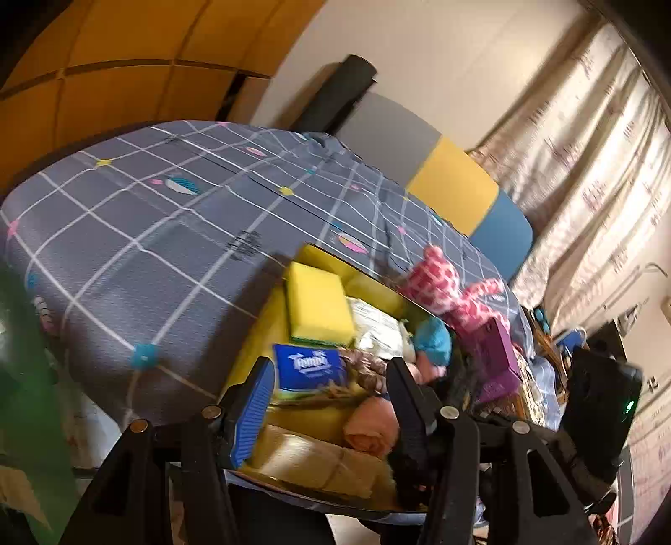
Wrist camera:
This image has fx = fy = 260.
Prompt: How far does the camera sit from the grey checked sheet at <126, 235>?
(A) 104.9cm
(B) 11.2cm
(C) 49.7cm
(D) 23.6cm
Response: D

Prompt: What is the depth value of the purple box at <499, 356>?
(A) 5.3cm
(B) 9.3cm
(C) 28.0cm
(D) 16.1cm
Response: C

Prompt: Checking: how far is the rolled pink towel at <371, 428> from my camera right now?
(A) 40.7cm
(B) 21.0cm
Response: B

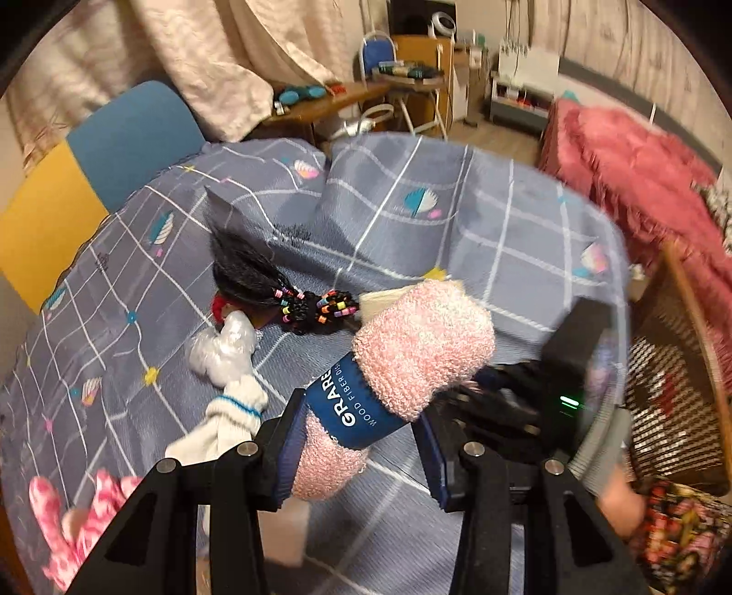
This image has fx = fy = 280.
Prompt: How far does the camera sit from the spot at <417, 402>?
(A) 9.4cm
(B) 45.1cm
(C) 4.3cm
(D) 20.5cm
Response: A

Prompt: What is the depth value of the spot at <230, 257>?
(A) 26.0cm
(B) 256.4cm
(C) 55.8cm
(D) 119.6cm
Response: A

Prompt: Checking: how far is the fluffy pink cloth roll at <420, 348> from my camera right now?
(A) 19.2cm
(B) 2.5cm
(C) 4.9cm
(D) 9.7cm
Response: D

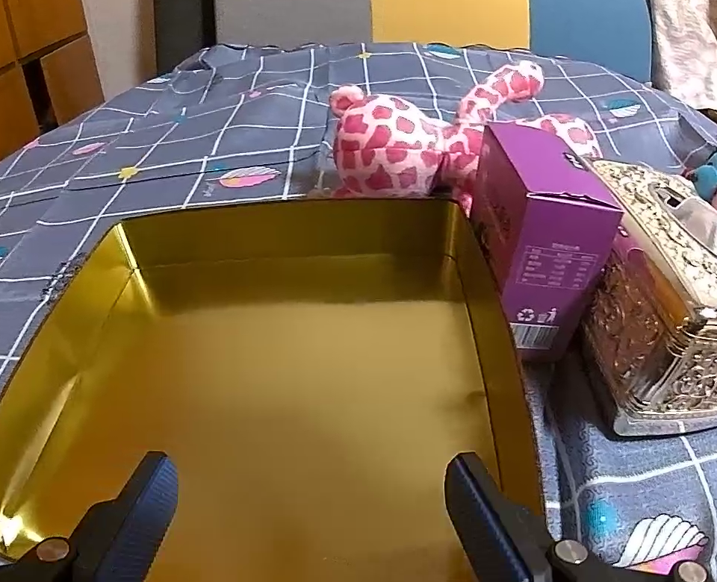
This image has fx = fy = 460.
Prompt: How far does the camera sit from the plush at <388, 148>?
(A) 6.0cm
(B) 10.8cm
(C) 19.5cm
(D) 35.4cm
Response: D

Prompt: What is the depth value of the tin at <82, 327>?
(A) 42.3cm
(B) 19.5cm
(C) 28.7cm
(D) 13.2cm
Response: C

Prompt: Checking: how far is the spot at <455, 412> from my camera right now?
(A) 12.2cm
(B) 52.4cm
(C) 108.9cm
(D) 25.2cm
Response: D

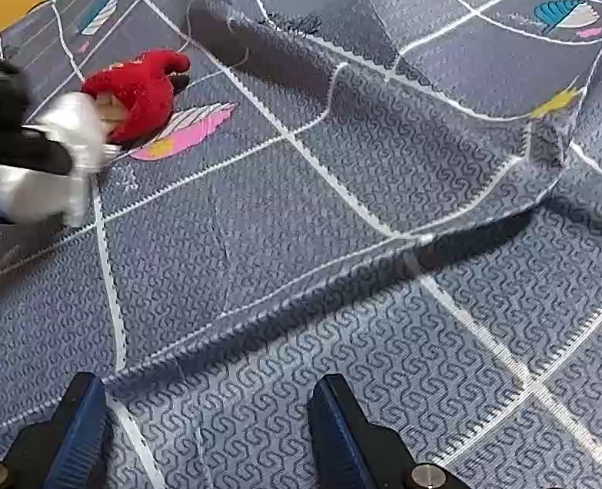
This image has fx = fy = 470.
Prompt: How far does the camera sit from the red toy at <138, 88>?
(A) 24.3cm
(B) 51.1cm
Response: A

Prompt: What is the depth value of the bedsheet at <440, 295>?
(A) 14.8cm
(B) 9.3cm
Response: A

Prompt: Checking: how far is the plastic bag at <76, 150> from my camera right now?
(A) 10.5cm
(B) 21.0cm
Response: B

